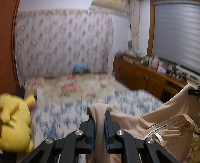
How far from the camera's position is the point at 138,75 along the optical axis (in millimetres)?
1761

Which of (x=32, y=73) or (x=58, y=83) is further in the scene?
(x=32, y=73)

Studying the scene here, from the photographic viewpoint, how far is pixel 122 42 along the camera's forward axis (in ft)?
7.88

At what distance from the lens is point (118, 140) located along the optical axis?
68mm

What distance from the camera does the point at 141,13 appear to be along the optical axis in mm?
1821

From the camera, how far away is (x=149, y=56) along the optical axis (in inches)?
75.42

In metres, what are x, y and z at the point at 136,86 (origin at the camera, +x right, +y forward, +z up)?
(0.723, 1.816, -0.090)

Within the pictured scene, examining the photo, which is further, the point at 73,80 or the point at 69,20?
the point at 69,20

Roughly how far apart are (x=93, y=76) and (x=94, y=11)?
60.29 inches

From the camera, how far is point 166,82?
123.4cm

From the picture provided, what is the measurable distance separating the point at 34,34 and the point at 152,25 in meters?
2.49

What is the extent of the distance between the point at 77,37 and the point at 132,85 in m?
1.54

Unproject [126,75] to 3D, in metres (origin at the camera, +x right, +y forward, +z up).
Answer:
(0.587, 2.085, 0.141)

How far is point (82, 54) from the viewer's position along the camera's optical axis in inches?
83.53

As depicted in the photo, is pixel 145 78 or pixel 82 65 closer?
pixel 145 78

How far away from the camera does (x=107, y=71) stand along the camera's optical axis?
2500mm

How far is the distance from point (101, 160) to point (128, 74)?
6.779ft
